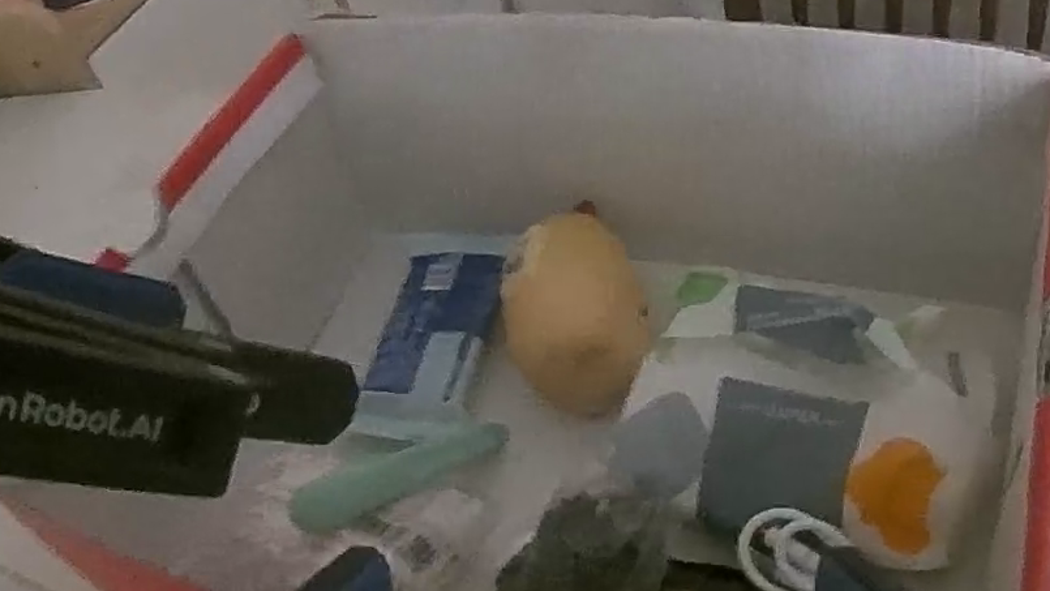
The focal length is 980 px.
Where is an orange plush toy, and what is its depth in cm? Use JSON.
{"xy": [577, 330], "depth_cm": 31.2}
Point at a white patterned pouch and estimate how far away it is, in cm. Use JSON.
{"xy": [798, 441], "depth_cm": 26.7}
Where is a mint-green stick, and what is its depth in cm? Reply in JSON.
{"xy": [401, 480], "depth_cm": 29.5}
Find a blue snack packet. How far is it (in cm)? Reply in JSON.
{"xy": [427, 337], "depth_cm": 35.7}
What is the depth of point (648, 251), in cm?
37.4
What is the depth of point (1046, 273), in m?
0.21
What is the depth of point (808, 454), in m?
0.27
